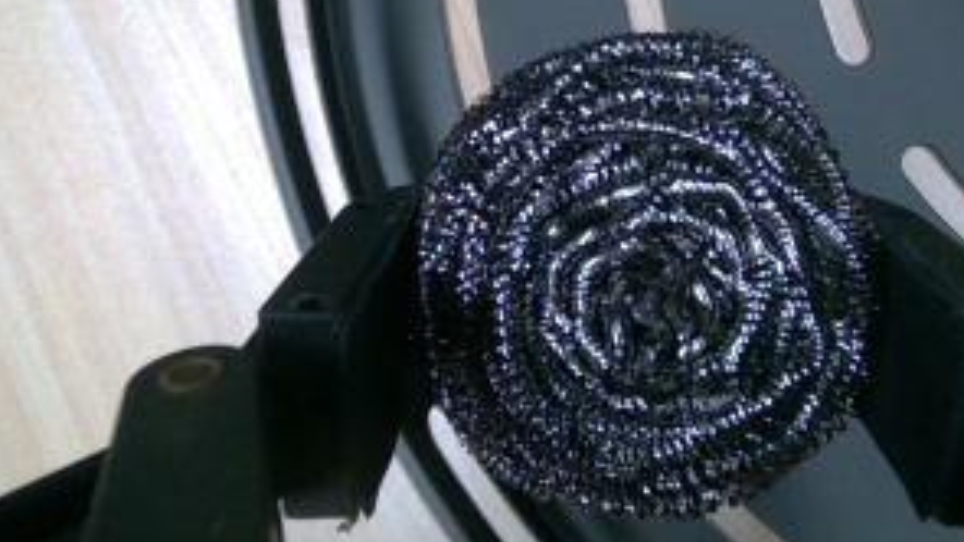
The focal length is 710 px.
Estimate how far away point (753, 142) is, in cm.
6.9
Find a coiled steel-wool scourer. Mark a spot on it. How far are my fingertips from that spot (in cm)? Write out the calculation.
Where the fingertips would meet: at (607, 223), depth ≈ 11.2 cm
Coiled steel-wool scourer: at (645, 243), depth ≈ 6.8 cm
Forward = object depth − fingertip depth = 6.8 − 11.2 = -4.4 cm
Right of the fingertips ≈ 0.0 cm
Down from the fingertips ≈ -0.1 cm
Total distance = √(forward² + right² + down²) = √((-4.4)² + 0.0² + (-0.1)²) = 4.4 cm
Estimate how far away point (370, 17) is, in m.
0.159
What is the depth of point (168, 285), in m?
0.166
